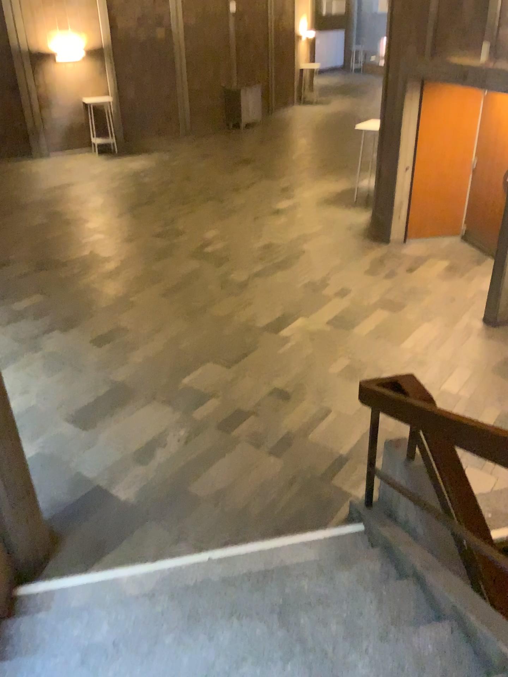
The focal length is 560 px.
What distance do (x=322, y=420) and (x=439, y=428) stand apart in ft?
7.15

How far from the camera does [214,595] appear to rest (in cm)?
272

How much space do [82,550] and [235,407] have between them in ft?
5.53

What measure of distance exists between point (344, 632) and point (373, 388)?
48.7 inches

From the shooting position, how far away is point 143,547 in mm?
3305

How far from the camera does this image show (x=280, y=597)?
264 centimetres

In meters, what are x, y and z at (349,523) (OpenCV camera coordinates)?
(0.58, 1.17, 3.40)

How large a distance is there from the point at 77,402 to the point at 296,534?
87.8 inches

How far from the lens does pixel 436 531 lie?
300cm

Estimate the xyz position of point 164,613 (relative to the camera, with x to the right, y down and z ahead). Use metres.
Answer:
(-0.41, 1.30, 2.60)

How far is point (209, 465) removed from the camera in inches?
156

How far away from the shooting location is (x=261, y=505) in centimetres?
362

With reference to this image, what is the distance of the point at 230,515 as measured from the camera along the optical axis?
3547 millimetres

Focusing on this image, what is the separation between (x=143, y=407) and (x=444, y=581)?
2790 millimetres

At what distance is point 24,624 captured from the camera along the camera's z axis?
269 cm

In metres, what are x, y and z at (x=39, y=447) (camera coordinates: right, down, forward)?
(-1.58, 0.86, 4.16)

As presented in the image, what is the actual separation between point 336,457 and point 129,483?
1.45m

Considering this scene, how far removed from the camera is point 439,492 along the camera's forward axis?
3.02 meters
